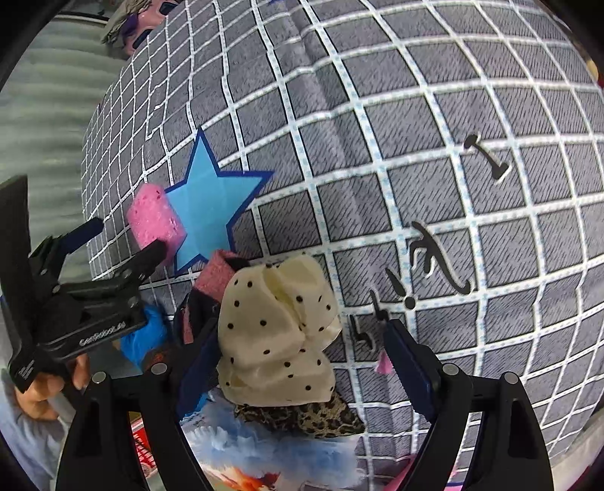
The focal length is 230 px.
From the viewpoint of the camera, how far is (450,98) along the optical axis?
0.09 metres

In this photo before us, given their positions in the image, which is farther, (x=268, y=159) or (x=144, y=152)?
(x=144, y=152)

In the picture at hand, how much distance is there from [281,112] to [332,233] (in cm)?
8.3

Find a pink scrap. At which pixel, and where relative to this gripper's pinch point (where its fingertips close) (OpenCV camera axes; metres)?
[382, 365], offset (0.048, 0.031, 0.000)

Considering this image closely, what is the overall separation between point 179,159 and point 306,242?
0.14 metres

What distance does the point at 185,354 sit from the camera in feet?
0.24

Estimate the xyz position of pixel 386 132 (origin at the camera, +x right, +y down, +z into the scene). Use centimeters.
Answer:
(4.3, -6.6, 10.5)

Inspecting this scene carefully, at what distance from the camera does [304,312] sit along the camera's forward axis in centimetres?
9.4

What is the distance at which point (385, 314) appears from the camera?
0.405 feet

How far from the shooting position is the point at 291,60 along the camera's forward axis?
4.48 inches

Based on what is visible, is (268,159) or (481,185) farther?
(268,159)

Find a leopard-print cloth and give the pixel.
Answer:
(302, 415)

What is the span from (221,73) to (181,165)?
0.09m

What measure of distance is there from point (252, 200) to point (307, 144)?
5.0cm

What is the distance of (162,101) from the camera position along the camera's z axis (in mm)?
168

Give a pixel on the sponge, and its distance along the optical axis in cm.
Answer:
(154, 219), 17.2 cm

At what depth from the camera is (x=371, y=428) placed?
0.466ft

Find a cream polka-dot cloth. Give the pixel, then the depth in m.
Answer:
[275,332], 0.091 m

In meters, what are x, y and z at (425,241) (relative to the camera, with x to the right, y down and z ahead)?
(0.062, -0.008, 0.108)

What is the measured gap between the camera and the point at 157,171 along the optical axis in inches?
7.15

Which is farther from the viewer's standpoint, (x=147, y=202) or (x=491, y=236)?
(x=147, y=202)
